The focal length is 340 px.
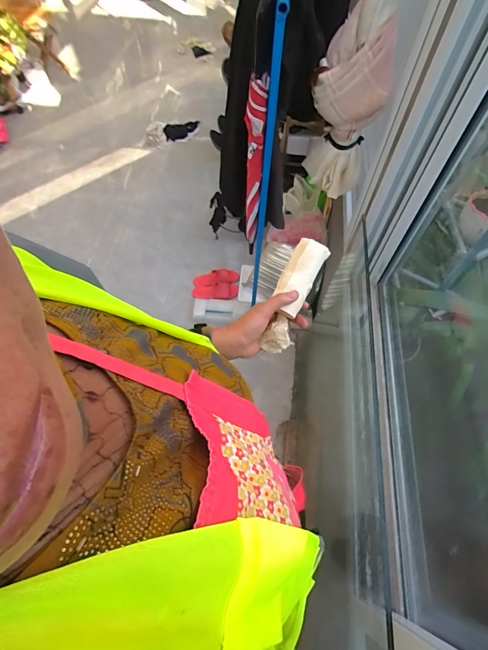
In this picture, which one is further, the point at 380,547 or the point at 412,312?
the point at 412,312

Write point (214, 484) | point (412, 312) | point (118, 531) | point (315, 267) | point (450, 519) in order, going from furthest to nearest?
point (450, 519) → point (412, 312) → point (315, 267) → point (214, 484) → point (118, 531)

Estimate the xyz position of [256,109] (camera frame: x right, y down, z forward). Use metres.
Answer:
(0.032, -0.537, 0.849)

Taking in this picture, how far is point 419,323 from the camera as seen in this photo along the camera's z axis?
115.0 centimetres

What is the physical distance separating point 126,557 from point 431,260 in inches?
60.48

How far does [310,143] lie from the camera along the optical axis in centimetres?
106.7

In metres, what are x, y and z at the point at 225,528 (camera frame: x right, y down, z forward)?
(-0.012, 0.133, 0.223)

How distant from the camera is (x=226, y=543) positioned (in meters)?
0.219

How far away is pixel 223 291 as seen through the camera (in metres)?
1.922

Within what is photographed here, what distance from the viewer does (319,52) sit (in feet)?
2.912

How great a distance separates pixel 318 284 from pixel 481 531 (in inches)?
46.39

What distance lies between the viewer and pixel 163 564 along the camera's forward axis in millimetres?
178

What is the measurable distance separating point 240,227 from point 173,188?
0.546 metres

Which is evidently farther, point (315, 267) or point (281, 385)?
point (281, 385)

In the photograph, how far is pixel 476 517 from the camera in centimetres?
126.5

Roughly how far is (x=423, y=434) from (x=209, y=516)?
1.096 m

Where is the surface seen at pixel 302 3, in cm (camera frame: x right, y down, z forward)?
(12.9, -71.6, 75.7)

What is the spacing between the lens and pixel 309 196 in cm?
179.6

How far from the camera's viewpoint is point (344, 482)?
56.08 inches

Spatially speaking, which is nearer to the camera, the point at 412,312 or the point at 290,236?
the point at 412,312

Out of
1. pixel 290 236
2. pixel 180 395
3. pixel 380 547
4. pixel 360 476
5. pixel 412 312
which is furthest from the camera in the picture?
pixel 290 236

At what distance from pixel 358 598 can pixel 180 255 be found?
6.052 feet

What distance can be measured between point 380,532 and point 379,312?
0.568m
